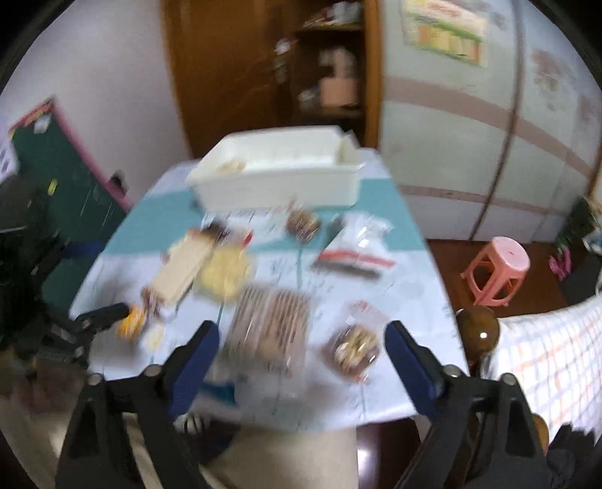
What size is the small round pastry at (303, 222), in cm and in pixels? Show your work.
Physical size ≈ 4.8 cm
Edge pixels: (293, 236), (311, 212)
Size in the image = √((311 - 293)² + (236 - 212)²) = 30 px
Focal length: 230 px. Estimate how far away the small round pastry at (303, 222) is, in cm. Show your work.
Depth = focal length · physical size / size in the image = 230 · 4.8 / 30 = 36.8 cm
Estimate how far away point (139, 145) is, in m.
0.97
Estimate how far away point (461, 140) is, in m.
0.77
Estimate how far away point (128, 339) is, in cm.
25.3
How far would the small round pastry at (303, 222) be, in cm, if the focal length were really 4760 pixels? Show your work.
Depth = focal length · physical size / size in the image = 4760 · 4.8 / 30 = 761.6 cm
